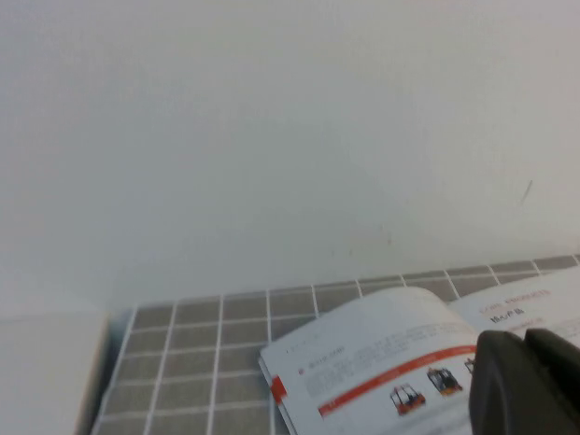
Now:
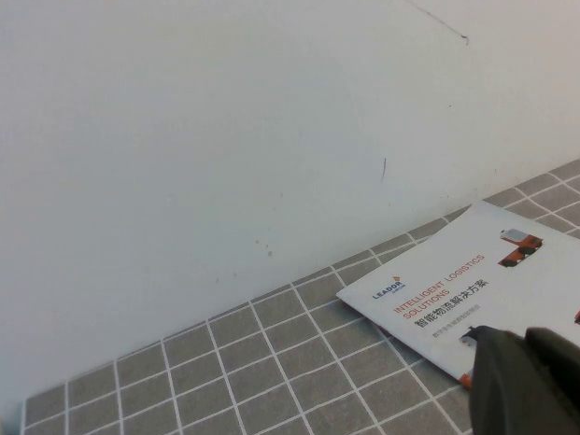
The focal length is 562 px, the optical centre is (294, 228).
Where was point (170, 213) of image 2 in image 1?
[312, 174]
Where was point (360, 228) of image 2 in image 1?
[485, 242]
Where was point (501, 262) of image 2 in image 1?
out of view
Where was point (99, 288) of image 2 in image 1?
[229, 226]
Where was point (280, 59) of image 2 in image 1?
[461, 52]
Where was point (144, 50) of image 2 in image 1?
[339, 13]
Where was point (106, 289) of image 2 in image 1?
[235, 229]
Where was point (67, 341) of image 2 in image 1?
[187, 265]
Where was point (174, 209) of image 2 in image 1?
[316, 171]
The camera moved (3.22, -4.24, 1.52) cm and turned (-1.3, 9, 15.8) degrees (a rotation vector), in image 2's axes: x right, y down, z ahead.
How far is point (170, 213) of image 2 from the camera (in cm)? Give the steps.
Match in image 1: (312, 174)
Lens distortion: small
With the camera's turn undone = (312, 174) rotated by (1.3, -9, -15.8) degrees = (207, 170)
Shift in y = 170 − 213 = -43 px
Pixels from centre = 170 − 228 = -58 px
Depth = (focal length × move down − pixels from centre × move ahead) ÷ shift = (562 × (-4.24) − (-58) × 1.52) ÷ (-43) = (-2382.88 − (-88.16)) ÷ (-43) = -2294.72 ÷ (-43) = 53.4 cm
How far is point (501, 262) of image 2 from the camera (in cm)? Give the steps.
Match in image 1: out of view, so can't triangulate
Depth ≈ 56.9 cm
